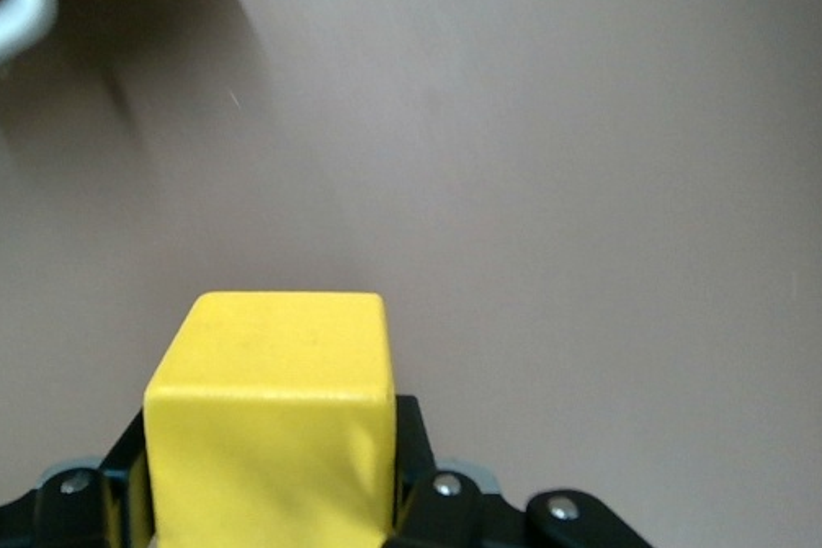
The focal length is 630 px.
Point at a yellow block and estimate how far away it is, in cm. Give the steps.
Location: (270, 401)
Edge pixels: (147, 441), (394, 441)
Apparent size = 394 − 147 = 247 px
Actual size ≈ 4.7 cm
Depth = focal length × actual size ÷ apparent size = 630 × 4.7 ÷ 247 = 12.0 cm
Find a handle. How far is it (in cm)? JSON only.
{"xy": [20, 18], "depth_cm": 23.4}
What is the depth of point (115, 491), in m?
0.118
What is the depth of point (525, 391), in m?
0.369
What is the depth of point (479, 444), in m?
0.370
